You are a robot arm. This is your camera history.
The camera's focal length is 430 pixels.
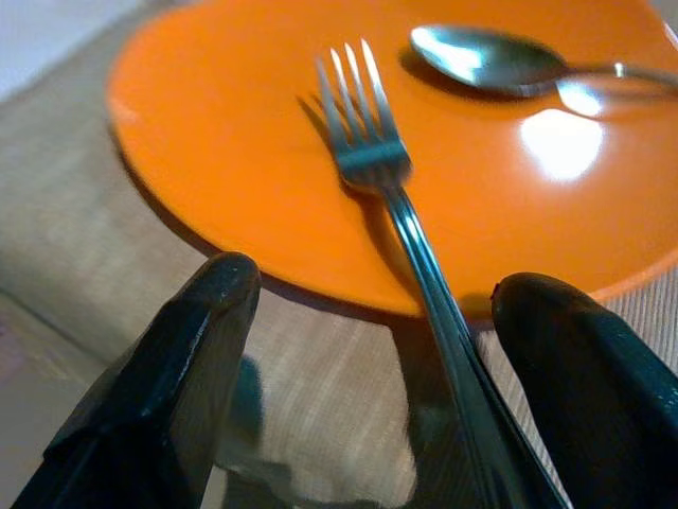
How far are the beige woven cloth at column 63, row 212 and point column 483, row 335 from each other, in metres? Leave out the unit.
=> 0.166
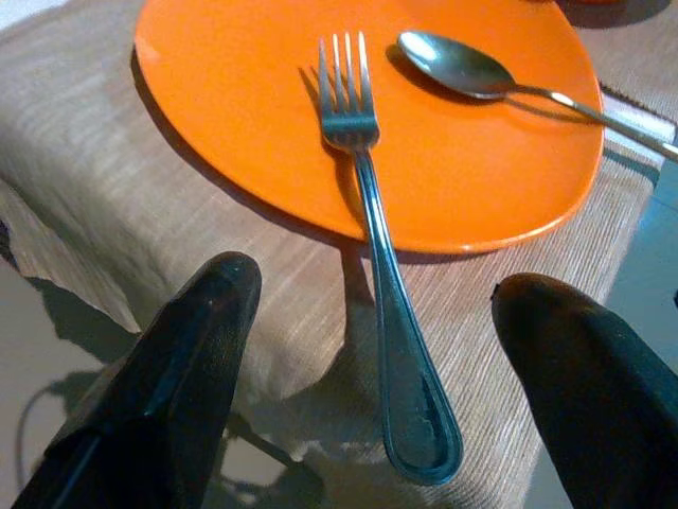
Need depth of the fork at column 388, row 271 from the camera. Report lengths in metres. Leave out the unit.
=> 0.149
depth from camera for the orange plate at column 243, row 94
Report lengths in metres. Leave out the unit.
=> 0.205
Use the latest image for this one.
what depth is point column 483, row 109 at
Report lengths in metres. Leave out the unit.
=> 0.219
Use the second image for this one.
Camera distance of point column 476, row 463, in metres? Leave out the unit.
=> 0.136
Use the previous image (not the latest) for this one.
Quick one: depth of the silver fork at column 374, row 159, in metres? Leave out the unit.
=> 0.157
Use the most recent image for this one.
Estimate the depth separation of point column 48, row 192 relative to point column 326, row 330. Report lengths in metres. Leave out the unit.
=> 0.051
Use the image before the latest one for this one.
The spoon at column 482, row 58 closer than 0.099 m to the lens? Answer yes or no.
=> No.
